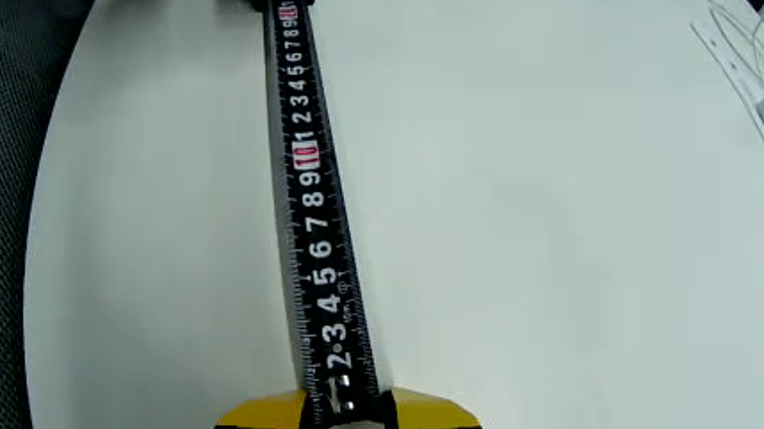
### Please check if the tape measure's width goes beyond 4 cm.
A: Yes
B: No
B: No

